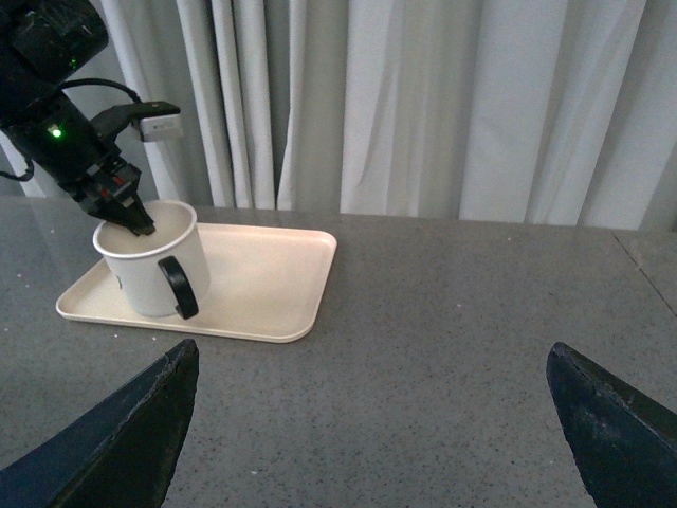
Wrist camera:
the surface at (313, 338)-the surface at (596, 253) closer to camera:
The surface at (313, 338).
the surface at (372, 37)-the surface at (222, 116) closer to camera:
The surface at (372, 37).
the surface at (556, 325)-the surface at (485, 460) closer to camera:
The surface at (485, 460).
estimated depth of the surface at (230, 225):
64.2 centimeters.
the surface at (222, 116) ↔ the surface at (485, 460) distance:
57.3 centimeters.
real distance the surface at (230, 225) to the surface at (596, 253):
53.1 centimeters.
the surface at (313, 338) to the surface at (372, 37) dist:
37.6 centimeters.
